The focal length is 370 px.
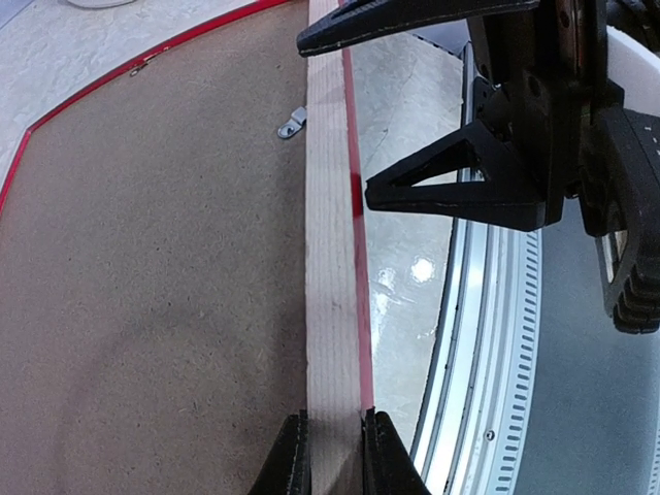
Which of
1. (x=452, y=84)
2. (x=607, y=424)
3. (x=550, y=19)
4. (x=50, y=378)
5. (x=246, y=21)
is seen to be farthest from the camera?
(x=452, y=84)

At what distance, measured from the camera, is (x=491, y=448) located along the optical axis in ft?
0.948

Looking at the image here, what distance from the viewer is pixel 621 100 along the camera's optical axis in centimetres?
9.3

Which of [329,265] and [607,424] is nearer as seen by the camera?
[329,265]

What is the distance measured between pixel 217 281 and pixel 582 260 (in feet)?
1.588

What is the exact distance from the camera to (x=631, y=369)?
37.5cm

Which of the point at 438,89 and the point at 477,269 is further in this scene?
the point at 438,89

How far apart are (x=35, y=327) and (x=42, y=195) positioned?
4.06 inches

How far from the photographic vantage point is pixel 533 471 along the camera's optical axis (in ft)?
0.956

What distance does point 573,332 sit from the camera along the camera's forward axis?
0.370 metres

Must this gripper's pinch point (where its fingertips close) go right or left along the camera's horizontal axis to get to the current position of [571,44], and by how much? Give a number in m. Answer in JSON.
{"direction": "right", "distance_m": 0.081}

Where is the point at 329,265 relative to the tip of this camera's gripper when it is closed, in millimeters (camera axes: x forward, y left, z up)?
(13, 2, 46)

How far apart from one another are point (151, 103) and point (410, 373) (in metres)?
0.289

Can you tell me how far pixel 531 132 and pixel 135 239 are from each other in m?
0.179

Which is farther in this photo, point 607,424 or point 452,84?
point 452,84

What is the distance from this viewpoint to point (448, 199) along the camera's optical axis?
15.5 cm

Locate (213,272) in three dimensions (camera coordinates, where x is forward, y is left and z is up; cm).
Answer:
(13.0, 4.3, -0.9)

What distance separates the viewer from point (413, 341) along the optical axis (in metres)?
0.313

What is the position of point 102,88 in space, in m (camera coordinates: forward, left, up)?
(0.231, 0.182, 0.127)

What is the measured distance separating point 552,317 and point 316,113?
1.244 feet

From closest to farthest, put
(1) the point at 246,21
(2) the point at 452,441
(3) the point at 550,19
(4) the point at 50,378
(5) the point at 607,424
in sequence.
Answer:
(3) the point at 550,19 < (4) the point at 50,378 < (1) the point at 246,21 < (2) the point at 452,441 < (5) the point at 607,424

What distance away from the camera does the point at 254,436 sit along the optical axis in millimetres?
102

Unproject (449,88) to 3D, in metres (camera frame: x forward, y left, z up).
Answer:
(0.474, -0.170, 0.231)

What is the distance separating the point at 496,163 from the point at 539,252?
308 mm

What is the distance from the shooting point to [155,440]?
0.113 meters

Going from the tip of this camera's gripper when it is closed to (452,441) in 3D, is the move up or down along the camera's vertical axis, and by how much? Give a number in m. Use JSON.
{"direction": "down", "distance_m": 0.123}

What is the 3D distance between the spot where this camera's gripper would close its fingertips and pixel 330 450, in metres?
0.012
